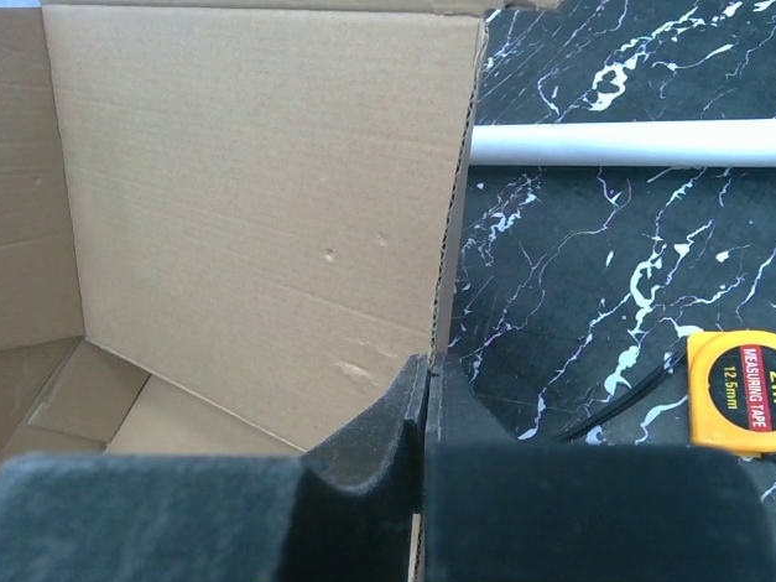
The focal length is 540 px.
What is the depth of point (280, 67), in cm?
19.5
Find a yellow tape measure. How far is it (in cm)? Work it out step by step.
Location: (758, 389)
Edge pixels: (756, 331), (761, 454)
Span in the image = sqrt((761 - 756)^2 + (454 - 331)^2) = 123 px
True span: about 5.5 cm
Distance from the camera = focal length * true span / span in the image = 540 * 5.5 / 123 = 24.1 cm
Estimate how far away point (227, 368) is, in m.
0.26
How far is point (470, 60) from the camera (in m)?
0.16
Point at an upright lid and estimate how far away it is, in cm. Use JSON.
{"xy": [255, 223], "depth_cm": 22.3}
